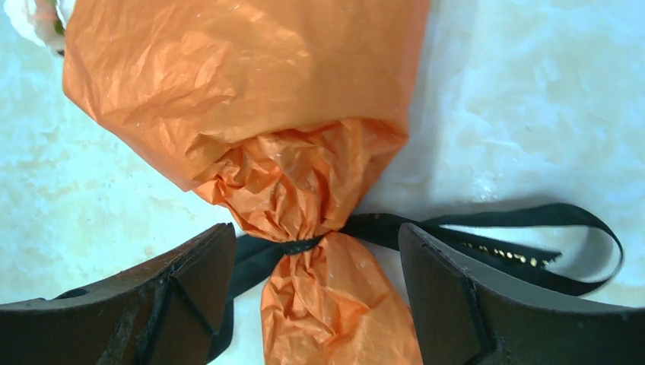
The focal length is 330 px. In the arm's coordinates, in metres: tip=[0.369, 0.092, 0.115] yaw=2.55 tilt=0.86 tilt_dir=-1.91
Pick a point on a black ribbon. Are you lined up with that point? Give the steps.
Black ribbon: pixel (518, 260)
Spot straight below the gripper: (337, 215)
Error right in the picture ~ 0.112 m
Error up in the picture ~ -0.032 m
Picture right, in the arm's axes = (cos(yaw), sin(yaw)) = (cos(2.55), sin(2.55)) = (-0.830, 0.558)
Picture up, in the arm's axes = (-sin(yaw), cos(yaw)) = (-0.558, -0.830)
Move = error right * picture right + error up * picture up = 0.112 * (-0.830, 0.558) + (-0.032) * (-0.558, -0.830) = (-0.075, 0.089) m
Target = tip + move = (0.369, 0.092) + (-0.075, 0.089) = (0.294, 0.181) m
Distance to move = sqrt((-0.075)**2 + 0.089**2) = 0.116 m
Lined up (within 0.02 m)? 0.116 >= 0.02, so no
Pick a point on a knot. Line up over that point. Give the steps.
Knot: pixel (294, 247)
Spot straight below the gripper: (337, 215)
Error right in the picture ~ -0.030 m
Error up in the picture ~ -0.022 m
Picture right, in the arm's axes = (cos(yaw), sin(yaw)) = (cos(2.55), sin(2.55)) = (-0.830, 0.558)
Picture up, in the arm's axes = (-sin(yaw), cos(yaw)) = (-0.558, -0.830)
Move = error right * picture right + error up * picture up = -0.030 * (-0.830, 0.558) + (-0.022) * (-0.558, -0.830) = (0.037, 0.002) m
Target = tip + move = (0.369, 0.092) + (0.037, 0.002) = (0.406, 0.094) m
Distance to move = sqrt(0.037**2 + 0.002**2) = 0.037 m
Lined up to begin with (within 0.02 m)? 0.037 >= 0.02, so no
